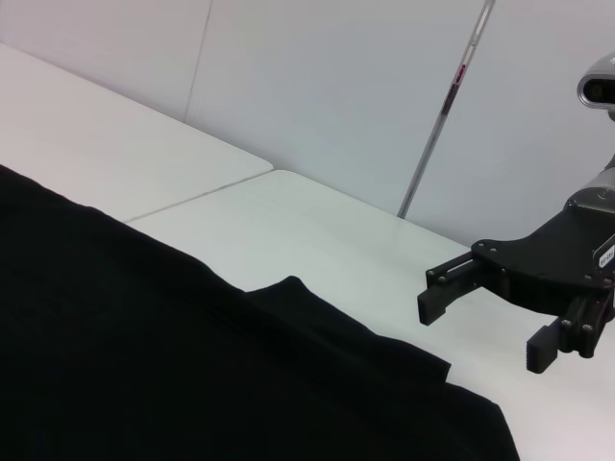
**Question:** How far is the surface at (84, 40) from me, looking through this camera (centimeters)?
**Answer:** around 97.6 cm

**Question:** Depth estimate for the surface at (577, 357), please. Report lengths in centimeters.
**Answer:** around 60.8 cm

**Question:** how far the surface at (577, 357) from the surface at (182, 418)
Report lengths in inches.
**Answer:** around 17.2 in

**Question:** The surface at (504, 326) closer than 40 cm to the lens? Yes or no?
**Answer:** no

